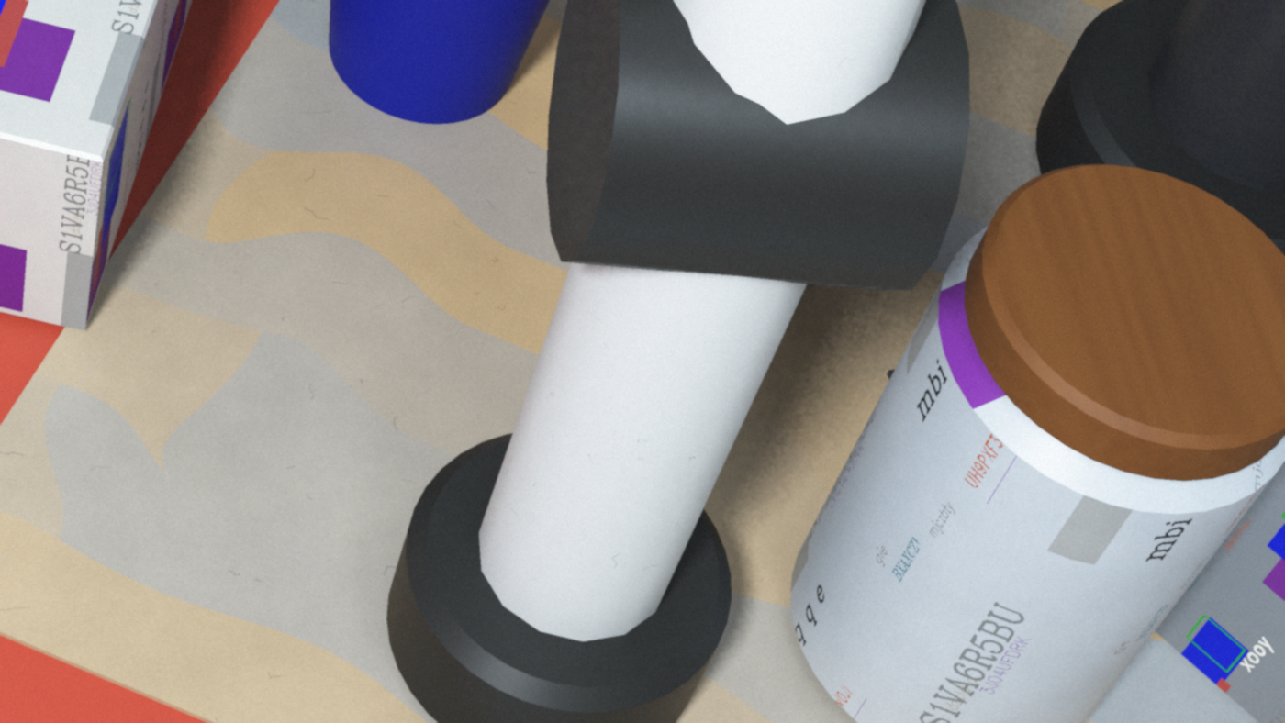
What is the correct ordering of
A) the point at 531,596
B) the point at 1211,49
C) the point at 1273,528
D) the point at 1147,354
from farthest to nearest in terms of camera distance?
the point at 1211,49, the point at 1273,528, the point at 531,596, the point at 1147,354

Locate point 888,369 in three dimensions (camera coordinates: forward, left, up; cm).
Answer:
(65.8, -6.5, -0.2)

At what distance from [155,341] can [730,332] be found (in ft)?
0.657

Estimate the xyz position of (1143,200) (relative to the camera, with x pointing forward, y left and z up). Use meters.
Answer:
(0.523, -0.105, 0.034)

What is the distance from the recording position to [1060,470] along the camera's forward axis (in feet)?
1.629

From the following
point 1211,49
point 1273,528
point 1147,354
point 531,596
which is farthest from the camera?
point 1211,49

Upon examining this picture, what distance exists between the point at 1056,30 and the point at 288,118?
0.799 feet

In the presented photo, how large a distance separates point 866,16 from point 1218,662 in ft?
0.887

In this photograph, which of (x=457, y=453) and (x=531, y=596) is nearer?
(x=531, y=596)

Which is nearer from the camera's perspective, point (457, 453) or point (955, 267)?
point (955, 267)

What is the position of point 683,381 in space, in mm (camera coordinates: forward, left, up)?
(469, -8, -4)

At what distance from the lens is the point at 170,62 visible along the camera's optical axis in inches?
25.87

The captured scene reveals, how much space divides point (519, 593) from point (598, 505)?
4.4cm

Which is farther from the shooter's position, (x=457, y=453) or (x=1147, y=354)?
(x=457, y=453)

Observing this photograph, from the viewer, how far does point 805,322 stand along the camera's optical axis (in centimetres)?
66.1

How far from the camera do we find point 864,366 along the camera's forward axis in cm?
65.7

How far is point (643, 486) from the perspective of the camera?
0.496m

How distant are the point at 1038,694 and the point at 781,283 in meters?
0.151

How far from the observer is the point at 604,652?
0.542m

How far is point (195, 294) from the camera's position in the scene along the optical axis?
2.028 ft

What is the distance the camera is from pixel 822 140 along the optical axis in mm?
419

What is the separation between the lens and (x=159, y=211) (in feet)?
2.072

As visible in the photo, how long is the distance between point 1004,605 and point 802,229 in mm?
136
